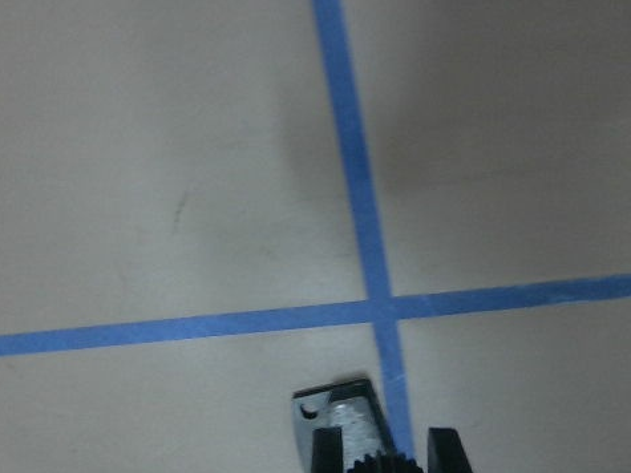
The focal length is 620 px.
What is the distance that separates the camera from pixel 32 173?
9.09 inches

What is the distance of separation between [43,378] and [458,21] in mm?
216

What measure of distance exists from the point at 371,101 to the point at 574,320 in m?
0.114

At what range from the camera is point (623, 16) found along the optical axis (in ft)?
0.642

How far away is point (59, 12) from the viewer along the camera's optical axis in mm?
211

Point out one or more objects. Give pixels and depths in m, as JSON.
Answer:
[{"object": "silvery shaft", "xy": [354, 419], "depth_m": 0.252}, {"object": "brown table", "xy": [108, 124], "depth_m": 0.222}]

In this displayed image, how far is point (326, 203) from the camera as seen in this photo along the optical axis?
22.6 cm

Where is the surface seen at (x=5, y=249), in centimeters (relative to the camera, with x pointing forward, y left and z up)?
(24.3, 12.0, -0.5)

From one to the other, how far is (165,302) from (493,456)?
5.93 inches

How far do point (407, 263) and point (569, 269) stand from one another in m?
0.060

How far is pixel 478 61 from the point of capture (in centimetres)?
20.5

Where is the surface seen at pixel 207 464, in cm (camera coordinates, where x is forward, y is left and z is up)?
(27.1, 4.7, -10.0)

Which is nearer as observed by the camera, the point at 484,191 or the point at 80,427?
the point at 484,191

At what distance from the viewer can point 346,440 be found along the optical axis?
25.7cm

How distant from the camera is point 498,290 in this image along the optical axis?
0.231 m

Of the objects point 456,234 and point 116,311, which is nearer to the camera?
point 456,234

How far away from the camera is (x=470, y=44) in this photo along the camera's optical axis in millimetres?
203

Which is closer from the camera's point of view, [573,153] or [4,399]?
[573,153]
